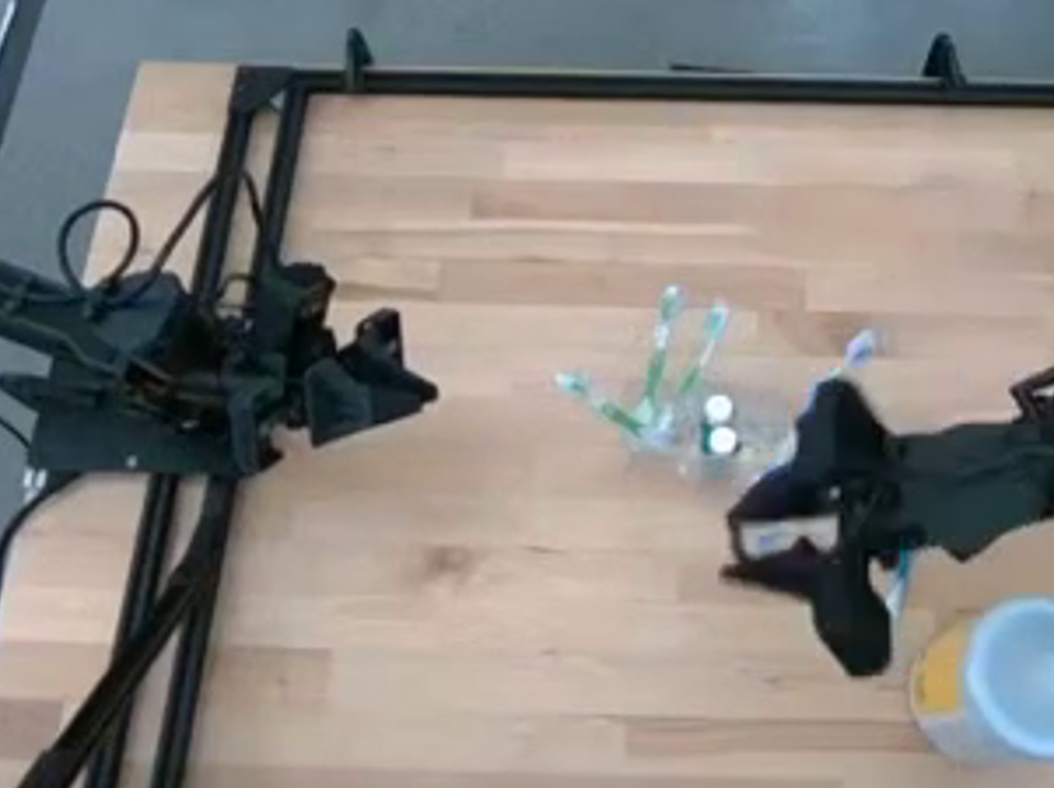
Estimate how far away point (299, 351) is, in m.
0.795
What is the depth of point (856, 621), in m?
0.599
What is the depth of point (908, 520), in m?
0.640
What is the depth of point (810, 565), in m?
0.644
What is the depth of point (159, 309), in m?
0.749
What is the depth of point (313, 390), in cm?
76.6
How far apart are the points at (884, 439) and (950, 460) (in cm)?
9.2
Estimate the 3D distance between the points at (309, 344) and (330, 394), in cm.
4.7
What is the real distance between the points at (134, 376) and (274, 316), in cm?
12.8
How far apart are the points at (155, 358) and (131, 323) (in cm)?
3.2
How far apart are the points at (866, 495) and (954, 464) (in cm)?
6.3
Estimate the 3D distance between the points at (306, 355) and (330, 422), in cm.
5.5
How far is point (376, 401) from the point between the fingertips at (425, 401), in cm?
3.4
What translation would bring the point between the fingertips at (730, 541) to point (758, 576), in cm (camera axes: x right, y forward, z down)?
1.6, -3.3, 1.4
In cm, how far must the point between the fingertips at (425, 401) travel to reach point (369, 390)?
3.9
